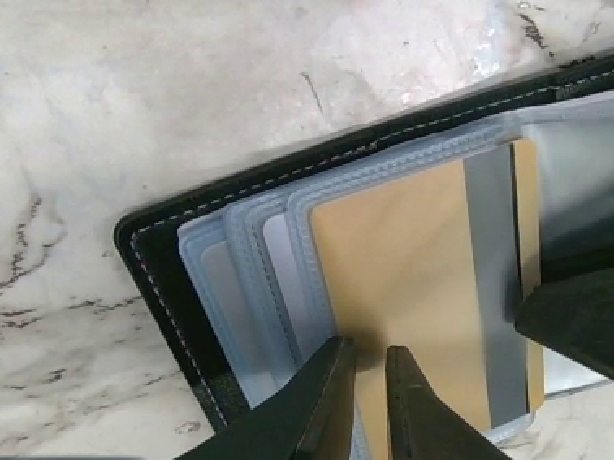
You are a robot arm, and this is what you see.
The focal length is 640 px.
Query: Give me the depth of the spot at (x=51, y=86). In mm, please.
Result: The spot at (x=51, y=86) sits about 124 mm away.
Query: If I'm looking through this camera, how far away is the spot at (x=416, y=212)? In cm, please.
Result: The depth is 14 cm.
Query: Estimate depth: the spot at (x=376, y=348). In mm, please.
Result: The depth is 153 mm.
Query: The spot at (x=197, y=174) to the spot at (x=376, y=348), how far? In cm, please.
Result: Estimated: 6 cm.
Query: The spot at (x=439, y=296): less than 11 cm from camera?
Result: No.
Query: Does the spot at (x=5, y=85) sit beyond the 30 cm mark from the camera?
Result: No.
